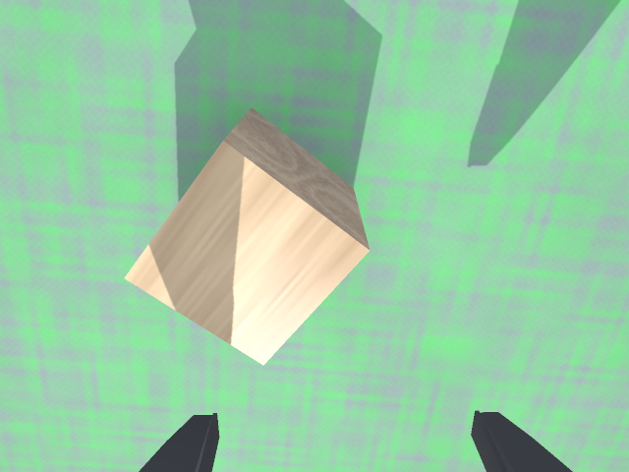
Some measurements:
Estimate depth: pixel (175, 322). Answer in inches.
roughly 7.2 in

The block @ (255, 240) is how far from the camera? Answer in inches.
roughly 4.4 in

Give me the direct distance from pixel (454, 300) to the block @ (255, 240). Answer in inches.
roughly 3.8 in

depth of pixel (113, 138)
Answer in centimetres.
roughly 15.4 cm

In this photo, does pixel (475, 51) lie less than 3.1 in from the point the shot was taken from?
no

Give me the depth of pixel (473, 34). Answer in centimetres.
roughly 14.2 cm

